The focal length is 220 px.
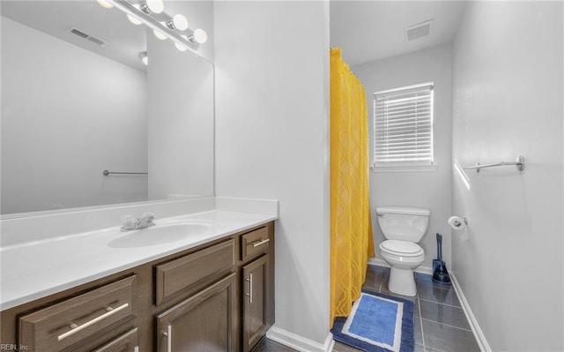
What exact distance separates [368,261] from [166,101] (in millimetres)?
2726

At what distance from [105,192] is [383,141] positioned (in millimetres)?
2672

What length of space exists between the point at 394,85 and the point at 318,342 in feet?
8.66

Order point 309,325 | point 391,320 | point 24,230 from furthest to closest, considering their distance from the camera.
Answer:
point 391,320
point 309,325
point 24,230

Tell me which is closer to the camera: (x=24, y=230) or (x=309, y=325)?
(x=24, y=230)

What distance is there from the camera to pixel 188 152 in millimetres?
1649

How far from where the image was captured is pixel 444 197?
2.37 metres

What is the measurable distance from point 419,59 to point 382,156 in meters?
1.13

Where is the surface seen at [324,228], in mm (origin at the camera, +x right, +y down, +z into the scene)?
(259, 315, 1352)

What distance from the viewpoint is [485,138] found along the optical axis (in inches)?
56.0

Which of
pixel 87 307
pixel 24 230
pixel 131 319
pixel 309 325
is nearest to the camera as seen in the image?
pixel 87 307

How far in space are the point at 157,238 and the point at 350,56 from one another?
269 cm

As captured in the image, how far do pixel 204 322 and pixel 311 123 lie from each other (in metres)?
1.16

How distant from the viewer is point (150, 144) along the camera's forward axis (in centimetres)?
141

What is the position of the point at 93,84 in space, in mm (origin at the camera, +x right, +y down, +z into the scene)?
(-958, -467, 1136)

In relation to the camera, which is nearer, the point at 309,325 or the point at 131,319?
the point at 131,319

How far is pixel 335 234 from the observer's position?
148cm

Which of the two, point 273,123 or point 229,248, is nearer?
point 229,248

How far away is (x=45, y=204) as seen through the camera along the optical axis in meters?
0.99

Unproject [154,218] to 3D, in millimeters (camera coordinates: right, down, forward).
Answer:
(-759, 252, 1329)

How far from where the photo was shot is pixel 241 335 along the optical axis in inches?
47.6

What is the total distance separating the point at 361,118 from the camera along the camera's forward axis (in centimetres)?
207

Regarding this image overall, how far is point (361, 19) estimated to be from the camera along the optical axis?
203 cm
